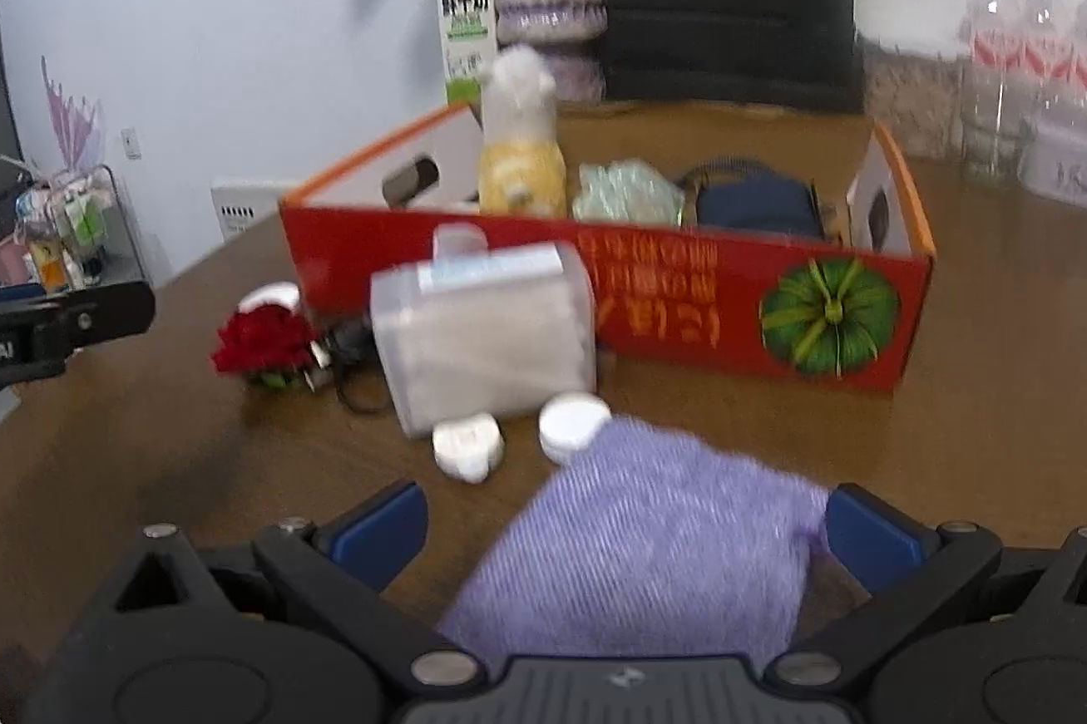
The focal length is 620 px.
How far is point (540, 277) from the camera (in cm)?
23.2
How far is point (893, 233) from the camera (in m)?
0.290
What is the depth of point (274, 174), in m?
1.035
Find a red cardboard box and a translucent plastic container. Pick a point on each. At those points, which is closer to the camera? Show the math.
Red cardboard box: at (713, 297), depth ≈ 25.9 cm
Translucent plastic container: at (496, 331), depth ≈ 23.0 cm
Comparison: 23.0 < 25.9
Closer to the camera: translucent plastic container
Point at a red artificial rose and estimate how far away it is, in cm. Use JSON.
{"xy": [264, 338], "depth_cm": 26.9}
